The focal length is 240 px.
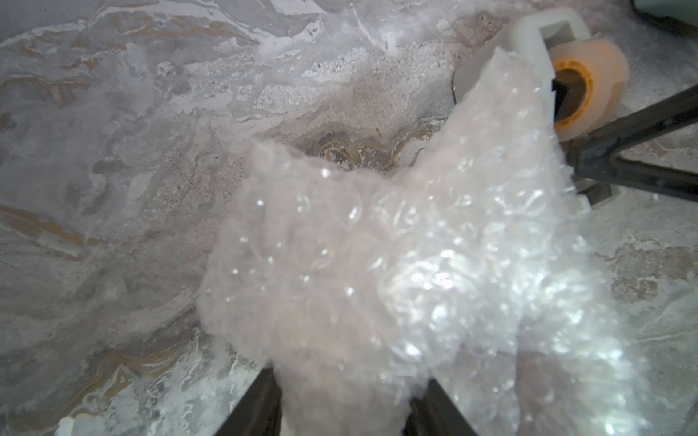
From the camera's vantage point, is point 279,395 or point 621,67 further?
point 621,67

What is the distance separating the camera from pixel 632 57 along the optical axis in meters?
0.210

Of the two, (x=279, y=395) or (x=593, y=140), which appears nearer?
(x=279, y=395)

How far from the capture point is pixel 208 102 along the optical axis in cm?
14.0

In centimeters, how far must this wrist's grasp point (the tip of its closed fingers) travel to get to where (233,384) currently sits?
7.6

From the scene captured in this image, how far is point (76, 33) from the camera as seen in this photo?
13.0cm

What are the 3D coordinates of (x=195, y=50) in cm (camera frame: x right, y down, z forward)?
(-8.6, -9.3, 14.1)

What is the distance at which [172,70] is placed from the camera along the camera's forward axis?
138 mm

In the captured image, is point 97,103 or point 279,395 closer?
point 279,395

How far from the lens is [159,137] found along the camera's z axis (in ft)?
0.440

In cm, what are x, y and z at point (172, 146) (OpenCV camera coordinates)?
(-9.4, -3.9, 13.5)

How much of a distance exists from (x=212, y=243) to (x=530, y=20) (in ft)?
0.668

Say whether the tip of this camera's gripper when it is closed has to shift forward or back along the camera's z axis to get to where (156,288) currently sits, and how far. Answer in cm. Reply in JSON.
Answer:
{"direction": "forward", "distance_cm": 3.3}

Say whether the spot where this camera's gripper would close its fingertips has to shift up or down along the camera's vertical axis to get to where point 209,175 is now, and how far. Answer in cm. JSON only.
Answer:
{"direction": "up", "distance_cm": 7.5}

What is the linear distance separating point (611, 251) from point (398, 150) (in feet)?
0.613

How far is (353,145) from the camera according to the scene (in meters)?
0.155

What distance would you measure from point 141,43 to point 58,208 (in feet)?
0.304

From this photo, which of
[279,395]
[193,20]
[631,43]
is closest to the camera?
[279,395]

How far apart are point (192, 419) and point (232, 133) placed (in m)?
0.146

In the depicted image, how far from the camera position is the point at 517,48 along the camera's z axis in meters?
0.128

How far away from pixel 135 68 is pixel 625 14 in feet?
1.236

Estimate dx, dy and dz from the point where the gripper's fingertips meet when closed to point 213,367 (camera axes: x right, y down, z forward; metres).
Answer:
(-0.069, 0.023, 0.035)

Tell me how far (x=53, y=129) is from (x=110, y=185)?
0.037 m

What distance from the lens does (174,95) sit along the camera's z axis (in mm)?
137

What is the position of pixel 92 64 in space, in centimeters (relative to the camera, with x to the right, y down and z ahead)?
(-13.4, -7.9, 13.0)

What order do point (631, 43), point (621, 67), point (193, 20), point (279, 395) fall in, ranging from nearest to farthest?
point (279, 395)
point (621, 67)
point (193, 20)
point (631, 43)

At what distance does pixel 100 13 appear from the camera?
0.133m
